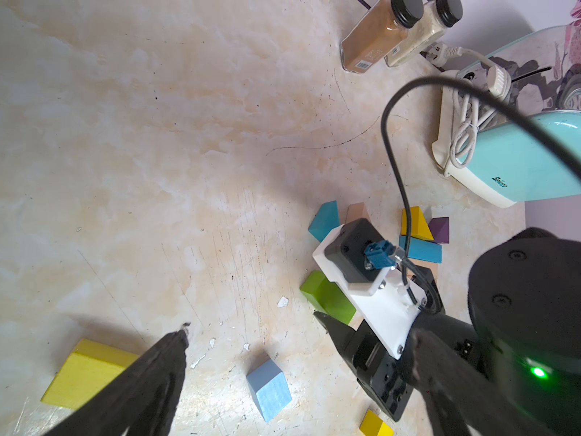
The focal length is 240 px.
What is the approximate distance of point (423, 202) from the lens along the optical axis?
0.417m

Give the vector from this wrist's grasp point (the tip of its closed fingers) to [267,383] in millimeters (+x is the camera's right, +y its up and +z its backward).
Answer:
(-23, -97, -136)

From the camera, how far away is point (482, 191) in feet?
1.564

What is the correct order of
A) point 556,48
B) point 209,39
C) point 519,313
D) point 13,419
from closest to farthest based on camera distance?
point 519,313
point 13,419
point 209,39
point 556,48

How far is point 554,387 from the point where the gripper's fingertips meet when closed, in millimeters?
109

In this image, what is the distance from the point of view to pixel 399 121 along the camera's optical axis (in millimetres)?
404

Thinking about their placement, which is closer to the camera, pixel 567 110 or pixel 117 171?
pixel 117 171

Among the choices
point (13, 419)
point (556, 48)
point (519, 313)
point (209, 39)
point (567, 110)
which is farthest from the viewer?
point (556, 48)

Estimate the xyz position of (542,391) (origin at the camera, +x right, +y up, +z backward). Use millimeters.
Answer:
(109, -70, -105)

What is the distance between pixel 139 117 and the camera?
222mm

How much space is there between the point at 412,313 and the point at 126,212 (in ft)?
0.818

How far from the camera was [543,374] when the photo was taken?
0.101 m

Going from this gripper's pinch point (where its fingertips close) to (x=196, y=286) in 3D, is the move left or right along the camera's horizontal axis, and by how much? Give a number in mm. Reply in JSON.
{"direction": "left", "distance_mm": 91}

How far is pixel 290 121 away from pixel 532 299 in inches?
10.42

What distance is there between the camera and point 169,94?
0.235 metres

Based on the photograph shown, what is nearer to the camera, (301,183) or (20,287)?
(20,287)

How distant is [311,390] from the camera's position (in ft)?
0.942

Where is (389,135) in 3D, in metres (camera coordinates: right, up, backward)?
(0.161, 0.126, -0.389)

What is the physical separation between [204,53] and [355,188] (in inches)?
9.40

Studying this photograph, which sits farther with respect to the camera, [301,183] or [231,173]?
[301,183]

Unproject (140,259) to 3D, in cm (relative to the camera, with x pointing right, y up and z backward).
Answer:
(-13.0, -3.3, -21.6)

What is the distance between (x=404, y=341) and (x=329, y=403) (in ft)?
0.560

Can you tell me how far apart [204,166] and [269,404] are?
0.726ft

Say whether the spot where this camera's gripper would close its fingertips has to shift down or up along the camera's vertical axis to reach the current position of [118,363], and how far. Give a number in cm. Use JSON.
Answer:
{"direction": "down", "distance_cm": 5.3}

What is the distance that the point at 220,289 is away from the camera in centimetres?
24.6

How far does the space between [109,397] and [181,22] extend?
29.9cm

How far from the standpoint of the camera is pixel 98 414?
64mm
